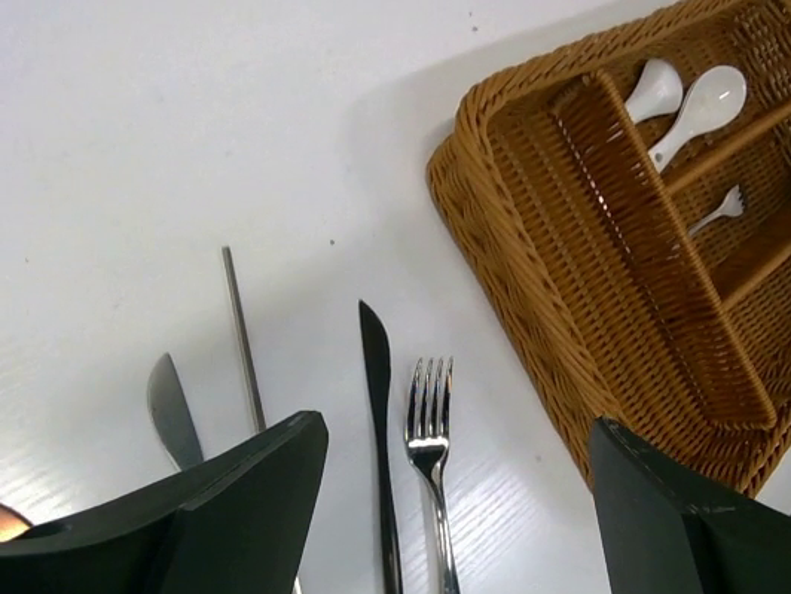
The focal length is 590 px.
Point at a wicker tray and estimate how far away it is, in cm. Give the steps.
Position in the image: (702, 341)
Edges: (590, 37), (768, 472)
Size in the image = sqrt((768 - 590)^2 + (472 - 37)^2) = 470 px
Physical size: about 29.0 cm
Distance from the camera = focal length * physical size / size in the image = 590 * 29.0 / 470 = 36.4 cm
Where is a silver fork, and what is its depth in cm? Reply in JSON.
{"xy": [427, 417], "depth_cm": 31.8}
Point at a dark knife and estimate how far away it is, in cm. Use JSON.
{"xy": [372, 328], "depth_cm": 31.0}
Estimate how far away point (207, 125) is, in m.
0.280
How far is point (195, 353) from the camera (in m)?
0.263
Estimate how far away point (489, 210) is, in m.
0.288
